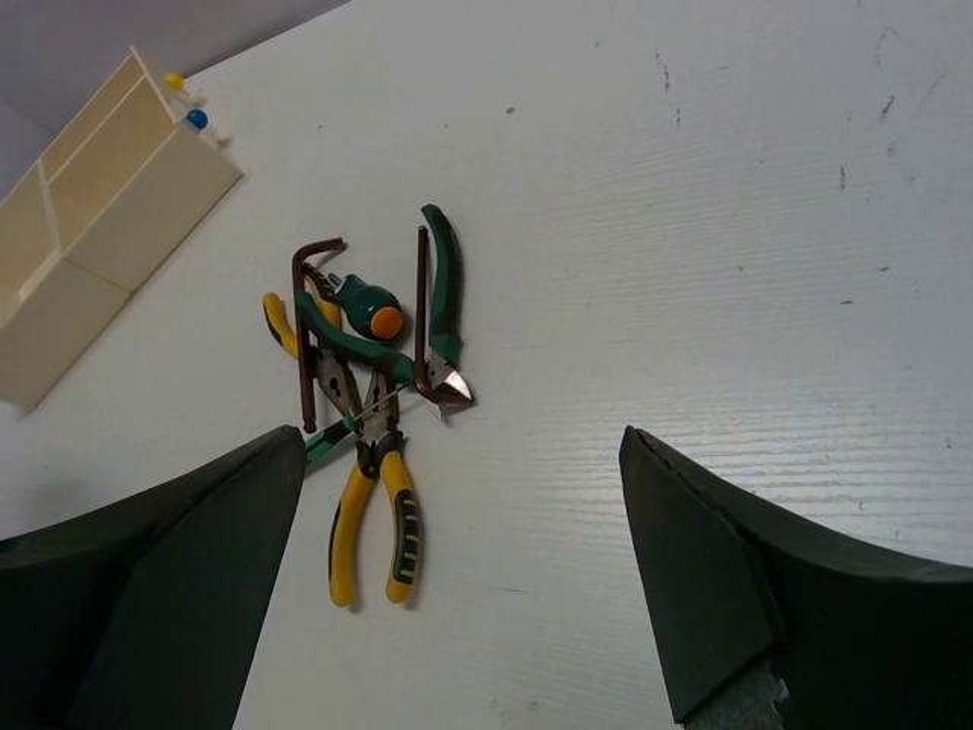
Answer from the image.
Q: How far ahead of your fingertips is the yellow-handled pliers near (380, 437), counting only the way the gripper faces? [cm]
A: 11.5cm
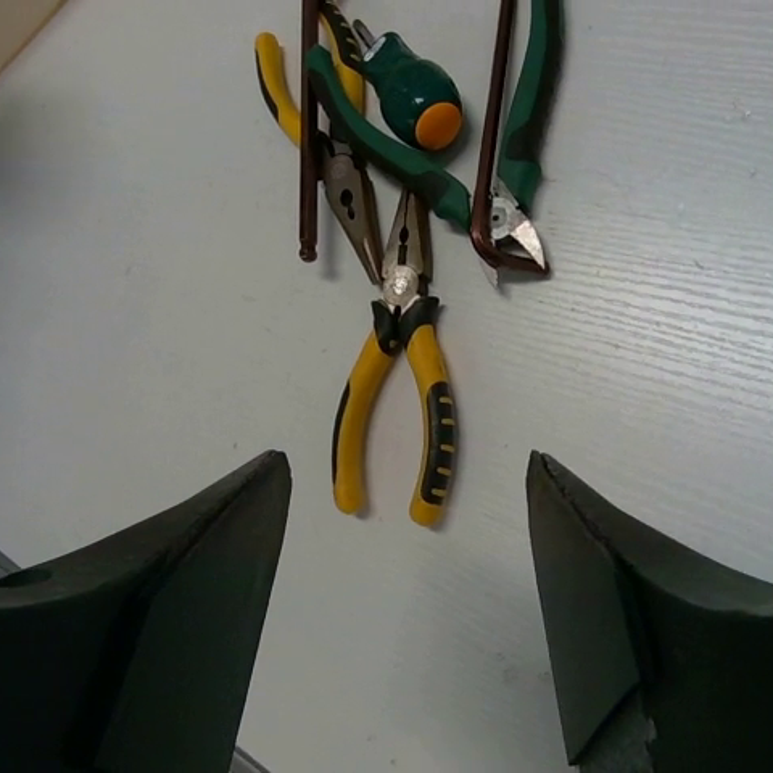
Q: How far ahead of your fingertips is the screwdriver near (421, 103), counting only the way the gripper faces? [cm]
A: 18.0cm
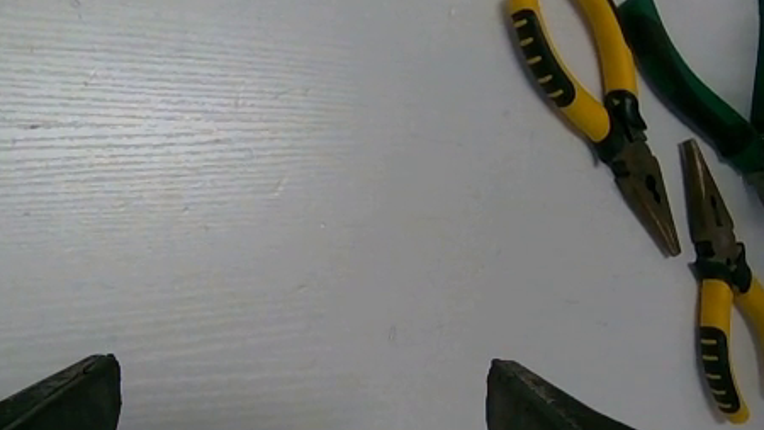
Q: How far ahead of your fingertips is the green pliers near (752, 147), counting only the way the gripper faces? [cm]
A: 21.5cm
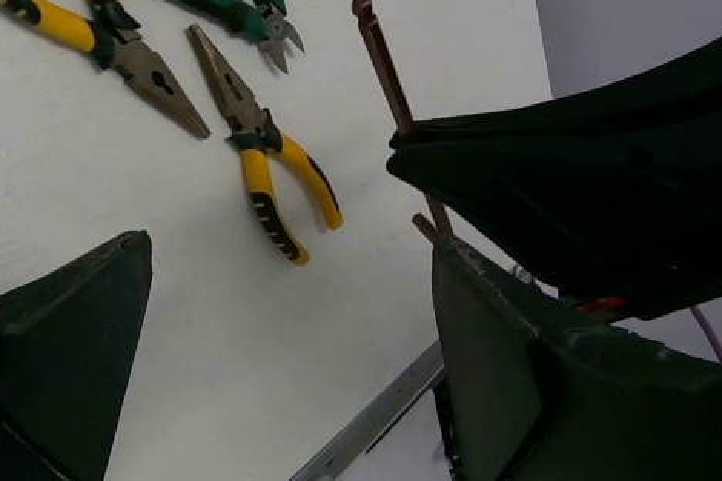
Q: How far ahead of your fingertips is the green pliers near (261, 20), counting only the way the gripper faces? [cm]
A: 22.2cm
